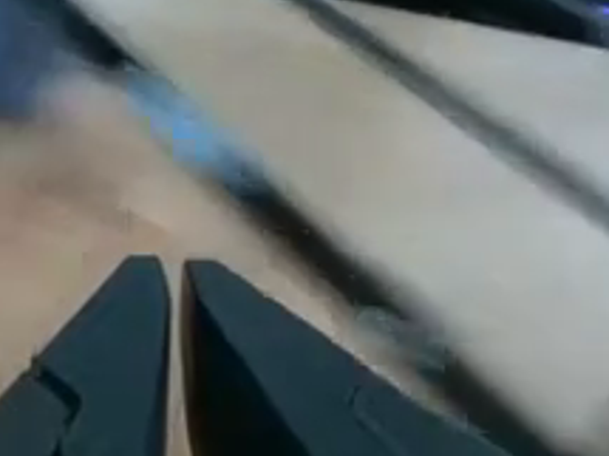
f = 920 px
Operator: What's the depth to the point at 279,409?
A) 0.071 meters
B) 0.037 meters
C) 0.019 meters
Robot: A)
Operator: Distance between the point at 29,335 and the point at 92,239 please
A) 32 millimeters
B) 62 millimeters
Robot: B)
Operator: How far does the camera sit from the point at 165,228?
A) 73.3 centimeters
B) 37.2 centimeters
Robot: B)
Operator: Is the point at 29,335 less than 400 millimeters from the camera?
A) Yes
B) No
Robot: A)
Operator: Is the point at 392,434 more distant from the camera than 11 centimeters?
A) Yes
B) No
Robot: B)
